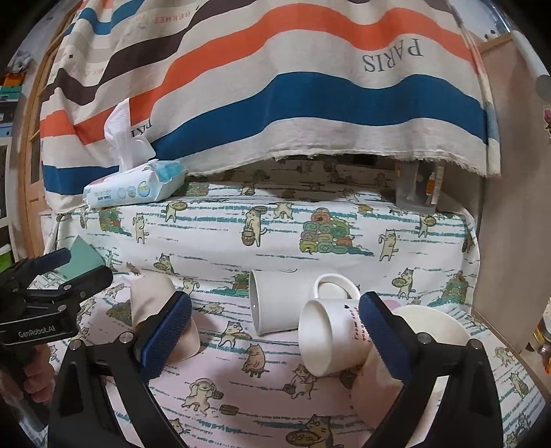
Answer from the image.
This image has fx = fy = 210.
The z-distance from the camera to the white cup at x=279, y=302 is 22 cm.
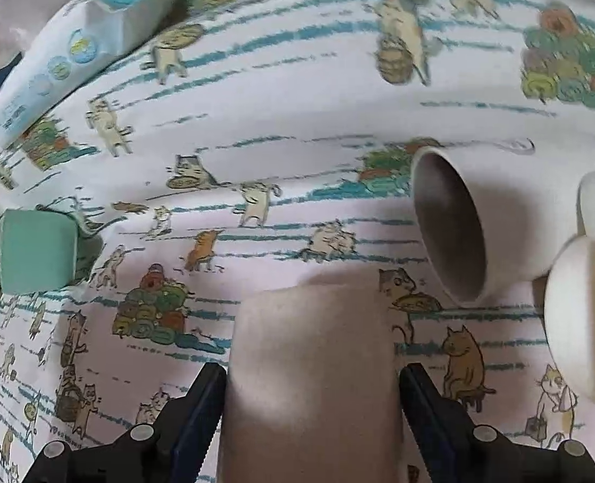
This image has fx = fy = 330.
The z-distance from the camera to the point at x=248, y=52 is 16 cm.
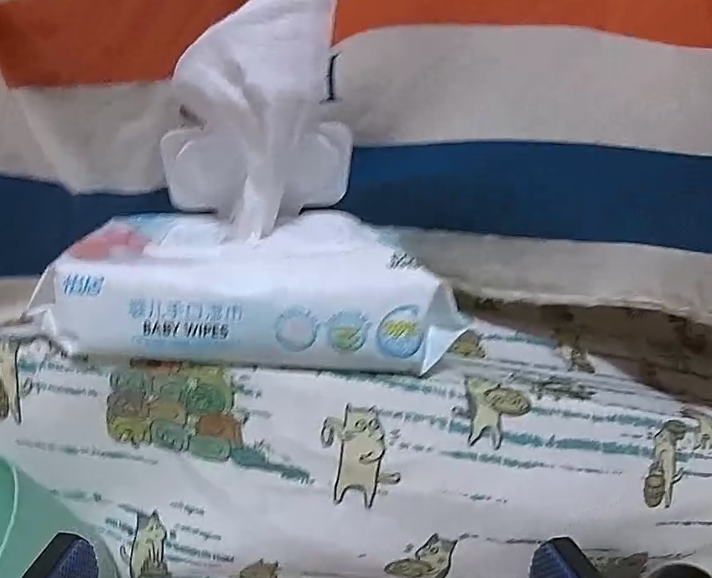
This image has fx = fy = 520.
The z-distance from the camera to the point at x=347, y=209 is 32 cm.
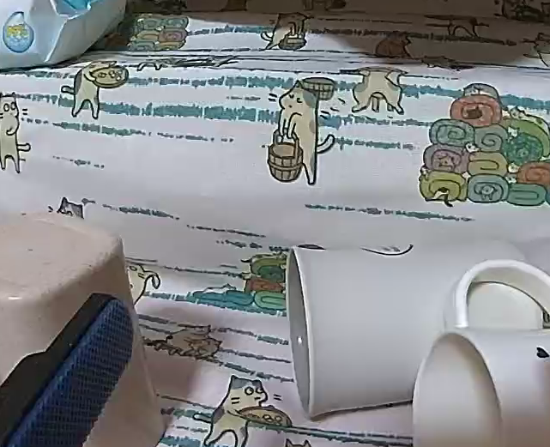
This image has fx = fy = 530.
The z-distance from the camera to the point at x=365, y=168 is 26 cm.
